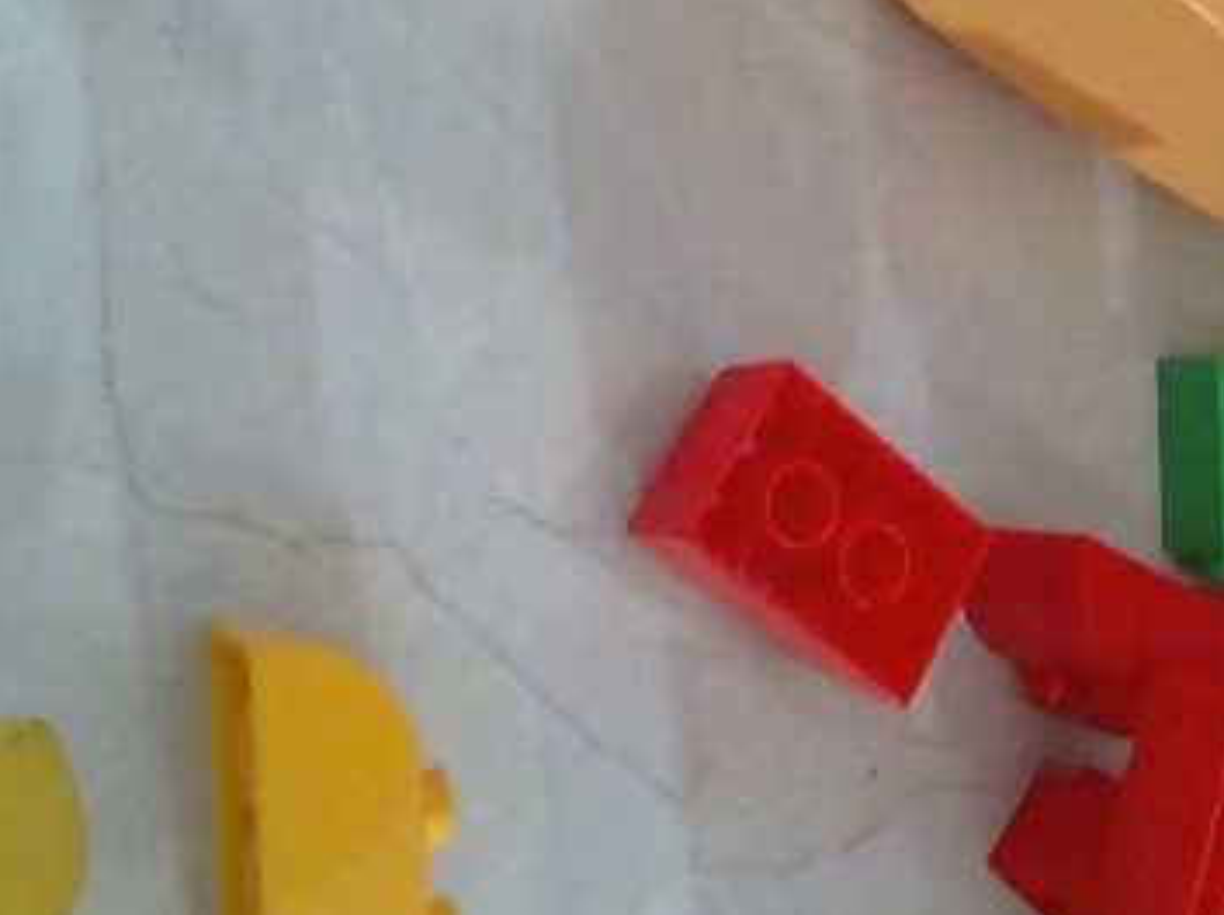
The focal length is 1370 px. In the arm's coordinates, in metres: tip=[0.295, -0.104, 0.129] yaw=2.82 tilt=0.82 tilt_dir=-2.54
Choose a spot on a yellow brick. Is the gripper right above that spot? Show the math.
Yellow brick: at (324, 861)
Going straight down, the gripper lands at: (379, 673)
Error right in the picture ~ -0.006 m
Error up in the picture ~ -0.021 m
Picture right, in the arm's axes = (cos(yaw), sin(yaw)) = (cos(2.82), sin(2.82)) = (-0.949, 0.316)
Picture up, in the arm's axes = (-sin(yaw), cos(yaw)) = (-0.316, -0.949)
Move = error right * picture right + error up * picture up = -0.006 * (-0.949, 0.316) + (-0.021) * (-0.316, -0.949) = (0.012, 0.018) m
Goal = tip + move = (0.295, -0.104) + (0.012, 0.018) = (0.307, -0.086) m
Length of the move = sqrt(0.012**2 + 0.018**2) = 0.022 m
Lined up (within 0.02 m)? 0.022 >= 0.02, so no
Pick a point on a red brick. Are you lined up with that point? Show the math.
Red brick: at (809, 521)
Going straight down, the gripper lands at: (379, 673)
Error right in the picture ~ 0.066 m
Error up in the picture ~ 0.017 m
Picture right, in the arm's axes = (cos(yaw), sin(yaw)) = (cos(2.82), sin(2.82)) = (-0.949, 0.316)
Picture up, in the arm's axes = (-sin(yaw), cos(yaw)) = (-0.316, -0.949)
Move = error right * picture right + error up * picture up = 0.066 * (-0.949, 0.316) + 0.017 * (-0.316, -0.949) = (-0.068, 0.005) m
Goal = tip + move = (0.295, -0.104) + (-0.068, 0.005) = (0.227, -0.099) m
Length of the move = sqrt((-0.068)**2 + 0.005**2) = 0.068 m
Lined up (within 0.02 m)? 0.068 >= 0.02, so no
